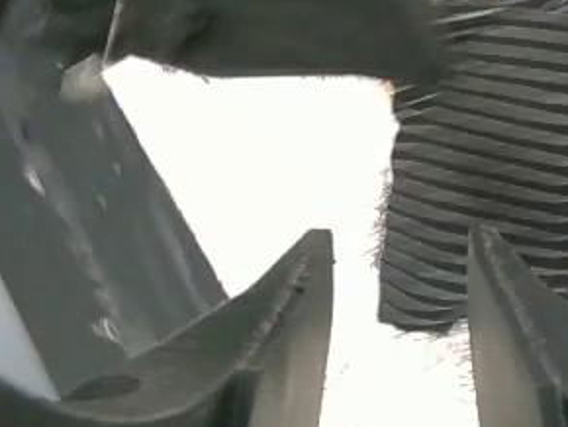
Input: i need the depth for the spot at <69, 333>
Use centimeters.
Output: The depth is 36.5 cm.
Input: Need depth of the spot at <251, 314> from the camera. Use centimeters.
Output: The spot at <251, 314> sits about 10.2 cm away.
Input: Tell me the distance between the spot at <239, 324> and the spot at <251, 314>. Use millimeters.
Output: roughly 3 mm
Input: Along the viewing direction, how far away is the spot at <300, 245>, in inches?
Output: 5.2 in, roughly.
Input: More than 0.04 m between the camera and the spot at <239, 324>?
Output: Yes.
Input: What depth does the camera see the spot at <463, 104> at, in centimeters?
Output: About 19.8 cm from the camera.
